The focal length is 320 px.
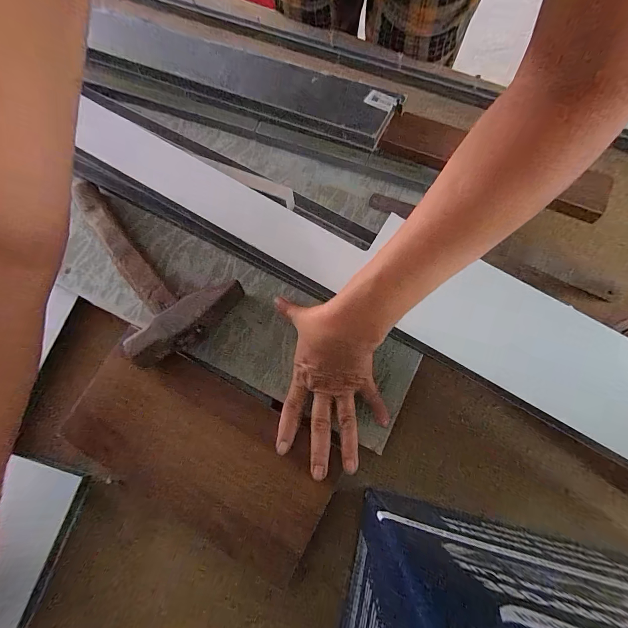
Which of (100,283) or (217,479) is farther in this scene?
(100,283)

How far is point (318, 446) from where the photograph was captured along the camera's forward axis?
29.6 cm

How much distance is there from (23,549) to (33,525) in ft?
0.06

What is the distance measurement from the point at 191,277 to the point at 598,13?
37.1 centimetres

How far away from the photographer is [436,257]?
226 millimetres

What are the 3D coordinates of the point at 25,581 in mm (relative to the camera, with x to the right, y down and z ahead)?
(-252, 233, 276)

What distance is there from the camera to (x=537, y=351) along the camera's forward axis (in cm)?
41.3

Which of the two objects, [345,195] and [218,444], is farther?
[345,195]

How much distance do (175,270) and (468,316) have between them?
444mm

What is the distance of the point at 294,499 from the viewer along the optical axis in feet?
0.99

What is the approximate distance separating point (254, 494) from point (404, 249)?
0.27m

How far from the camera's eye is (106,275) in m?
0.37

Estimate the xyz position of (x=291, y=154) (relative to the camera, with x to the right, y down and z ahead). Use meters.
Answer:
(-0.029, -0.202, 0.401)

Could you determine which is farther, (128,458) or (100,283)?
(100,283)

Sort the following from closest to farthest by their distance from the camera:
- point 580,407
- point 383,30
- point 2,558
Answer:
point 2,558 < point 580,407 < point 383,30

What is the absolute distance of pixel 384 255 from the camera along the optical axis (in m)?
0.24

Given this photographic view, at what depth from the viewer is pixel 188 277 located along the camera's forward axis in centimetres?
36.7

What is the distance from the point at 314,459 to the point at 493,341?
1.101 ft

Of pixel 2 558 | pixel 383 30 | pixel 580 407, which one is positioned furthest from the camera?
pixel 383 30

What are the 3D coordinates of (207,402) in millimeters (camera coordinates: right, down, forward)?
(-112, 93, 332)

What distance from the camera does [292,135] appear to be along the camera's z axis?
40.2cm

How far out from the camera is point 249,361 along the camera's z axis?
0.34 meters

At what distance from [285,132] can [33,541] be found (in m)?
0.49
